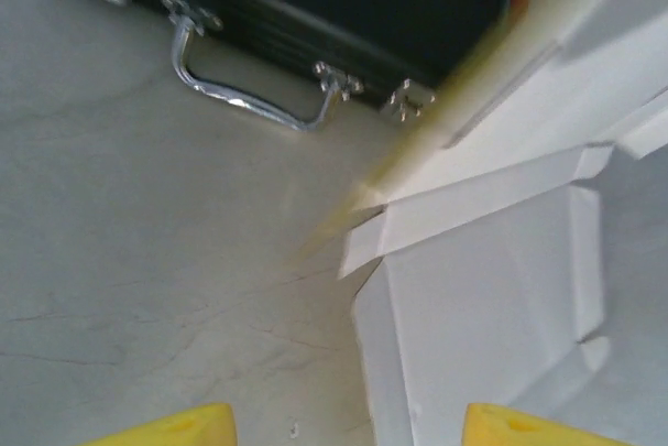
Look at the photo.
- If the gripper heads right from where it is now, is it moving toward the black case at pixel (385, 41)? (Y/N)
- Y
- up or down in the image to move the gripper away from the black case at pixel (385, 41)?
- down
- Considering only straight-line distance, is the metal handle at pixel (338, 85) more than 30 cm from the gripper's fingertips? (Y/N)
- N
